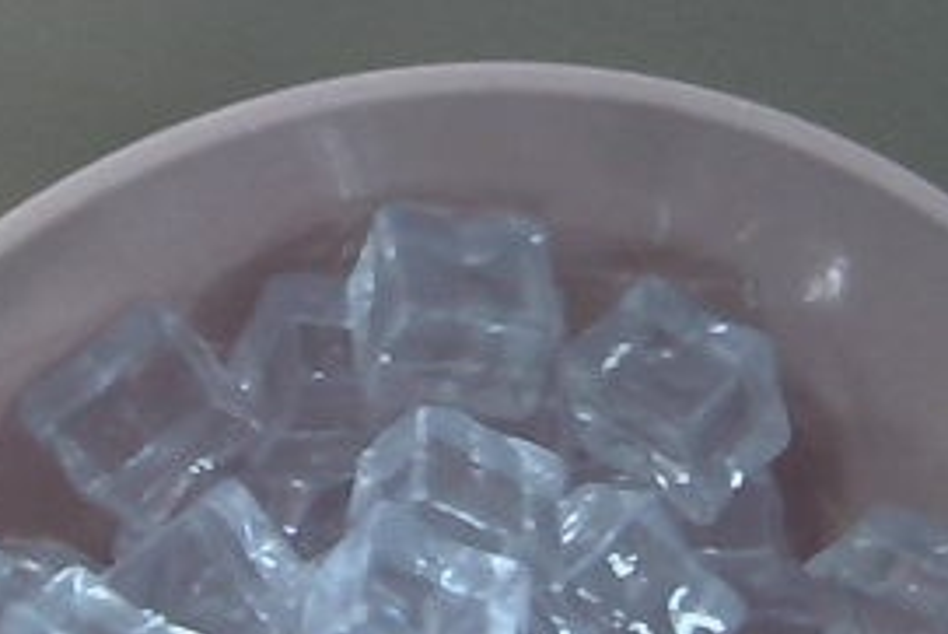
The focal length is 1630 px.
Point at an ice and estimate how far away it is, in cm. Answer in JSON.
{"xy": [453, 295], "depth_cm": 21.8}
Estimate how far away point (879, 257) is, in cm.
20.2
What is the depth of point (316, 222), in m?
0.22
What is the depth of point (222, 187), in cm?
19.7
